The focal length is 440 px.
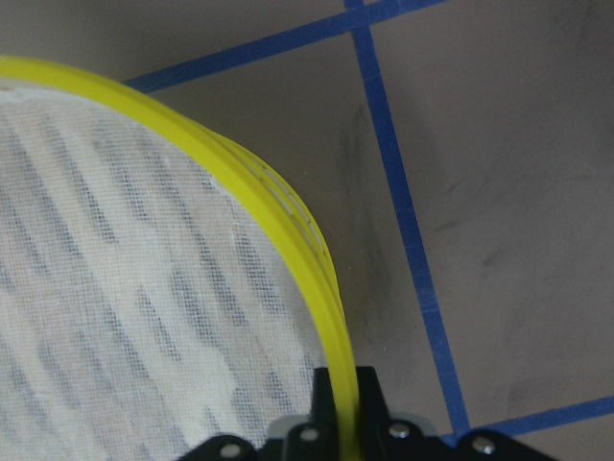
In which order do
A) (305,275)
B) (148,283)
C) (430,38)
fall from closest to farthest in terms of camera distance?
(305,275) → (148,283) → (430,38)

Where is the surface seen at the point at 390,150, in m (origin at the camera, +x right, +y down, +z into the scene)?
(0.042, -0.042, 0.238)

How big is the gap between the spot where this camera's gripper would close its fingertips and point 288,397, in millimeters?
20

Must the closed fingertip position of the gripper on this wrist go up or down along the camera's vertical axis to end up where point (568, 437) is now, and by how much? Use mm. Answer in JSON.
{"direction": "down", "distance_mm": 58}

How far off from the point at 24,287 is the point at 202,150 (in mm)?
102

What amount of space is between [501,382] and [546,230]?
0.087 metres

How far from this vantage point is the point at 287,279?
0.155 metres

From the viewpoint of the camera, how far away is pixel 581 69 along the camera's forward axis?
0.229 metres

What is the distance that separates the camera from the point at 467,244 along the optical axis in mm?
241

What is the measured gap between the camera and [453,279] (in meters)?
0.243

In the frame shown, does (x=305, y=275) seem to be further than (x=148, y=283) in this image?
No

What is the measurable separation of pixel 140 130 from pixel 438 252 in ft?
0.537

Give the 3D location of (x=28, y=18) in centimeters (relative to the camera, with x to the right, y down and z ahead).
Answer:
(-15.7, -11.6, 24.3)

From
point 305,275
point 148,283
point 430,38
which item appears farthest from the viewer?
point 430,38

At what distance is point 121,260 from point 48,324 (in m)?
0.038

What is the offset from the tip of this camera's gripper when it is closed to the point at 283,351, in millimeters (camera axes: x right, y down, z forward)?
(-21, -15, 1)

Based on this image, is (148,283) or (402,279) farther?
(402,279)

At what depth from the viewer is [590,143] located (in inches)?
9.14

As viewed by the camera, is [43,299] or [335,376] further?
[43,299]

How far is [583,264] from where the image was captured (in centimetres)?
23.8

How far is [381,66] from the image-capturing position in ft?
0.770

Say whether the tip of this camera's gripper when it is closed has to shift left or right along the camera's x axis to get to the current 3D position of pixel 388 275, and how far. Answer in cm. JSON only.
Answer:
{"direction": "right", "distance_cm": 3.1}

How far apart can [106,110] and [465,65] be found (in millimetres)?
177

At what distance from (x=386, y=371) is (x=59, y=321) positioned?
167 millimetres

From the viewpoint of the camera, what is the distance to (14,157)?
0.155 metres

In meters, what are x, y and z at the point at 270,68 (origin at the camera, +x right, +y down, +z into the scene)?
(-0.023, -0.085, 0.238)

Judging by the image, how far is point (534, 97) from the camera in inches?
9.12
